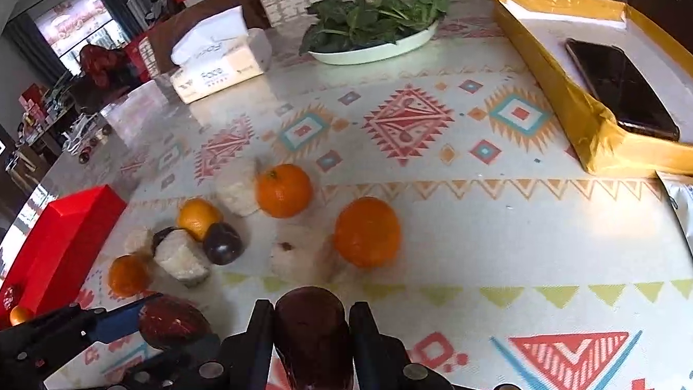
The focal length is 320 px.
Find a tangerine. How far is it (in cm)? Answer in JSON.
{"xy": [366, 235], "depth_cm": 14.9}
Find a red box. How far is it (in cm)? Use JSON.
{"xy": [74, 239], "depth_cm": 26.8}
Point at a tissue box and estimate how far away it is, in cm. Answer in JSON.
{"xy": [219, 65], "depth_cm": 40.2}
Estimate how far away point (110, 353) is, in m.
0.201
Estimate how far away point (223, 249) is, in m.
0.195
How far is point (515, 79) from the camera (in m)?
0.221
